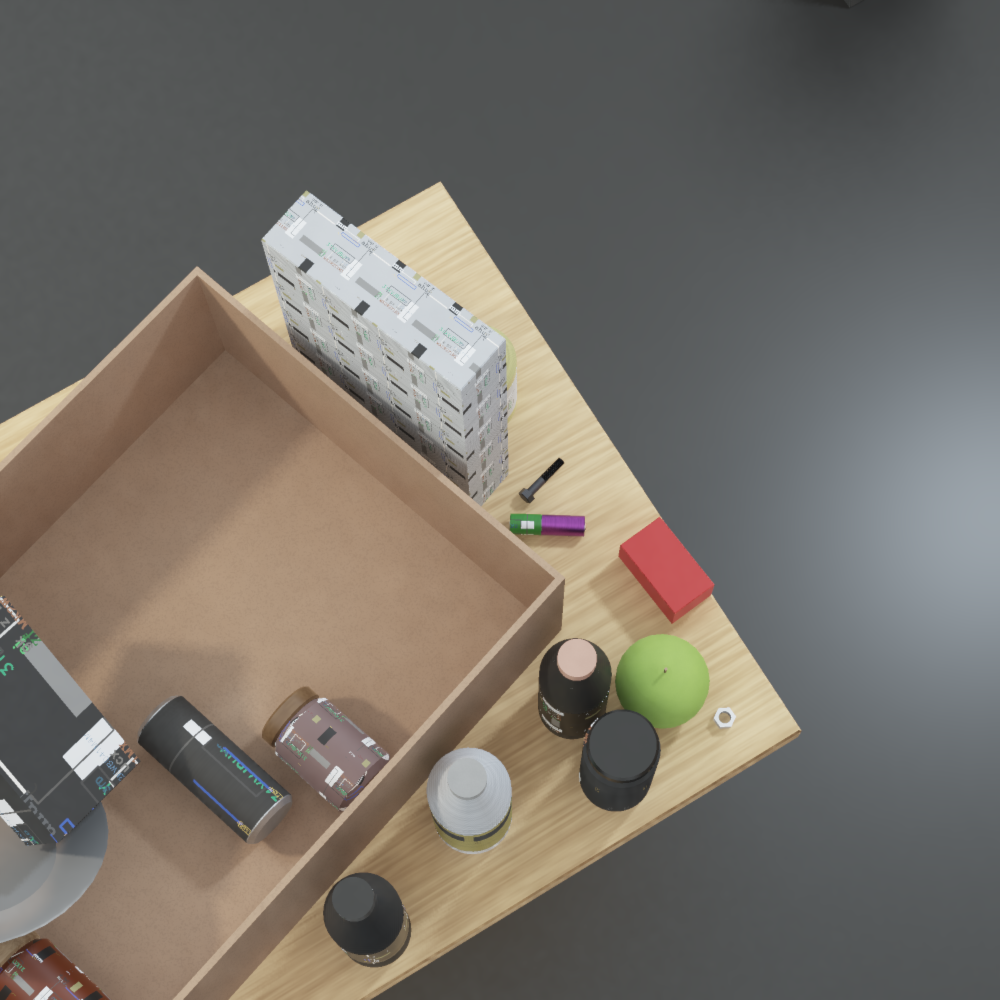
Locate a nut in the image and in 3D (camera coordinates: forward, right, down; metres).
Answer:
[721,724], at (1.747, 0.186, 0.189)

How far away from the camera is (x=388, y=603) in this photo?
1.787 m

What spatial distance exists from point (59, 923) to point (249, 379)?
0.497 meters

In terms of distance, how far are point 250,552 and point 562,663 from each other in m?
0.349

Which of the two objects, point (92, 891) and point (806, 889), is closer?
point (92, 891)

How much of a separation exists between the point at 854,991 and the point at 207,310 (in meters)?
1.205

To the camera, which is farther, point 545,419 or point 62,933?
point 545,419

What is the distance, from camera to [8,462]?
1.653 m

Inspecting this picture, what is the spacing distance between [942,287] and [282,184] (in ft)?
2.890

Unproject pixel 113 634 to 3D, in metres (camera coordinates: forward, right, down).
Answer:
(1.782, -0.332, 0.115)

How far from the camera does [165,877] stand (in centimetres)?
171.9

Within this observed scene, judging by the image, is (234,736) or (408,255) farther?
(408,255)

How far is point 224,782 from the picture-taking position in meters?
1.689

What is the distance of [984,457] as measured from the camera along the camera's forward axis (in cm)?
264.0

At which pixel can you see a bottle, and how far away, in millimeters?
[367,919], 1512 millimeters

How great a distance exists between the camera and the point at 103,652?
1.777 meters

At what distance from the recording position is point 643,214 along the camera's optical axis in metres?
2.746

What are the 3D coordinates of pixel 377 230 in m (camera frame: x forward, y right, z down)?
(1.895, -0.112, -0.246)

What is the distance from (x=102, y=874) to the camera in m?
1.721
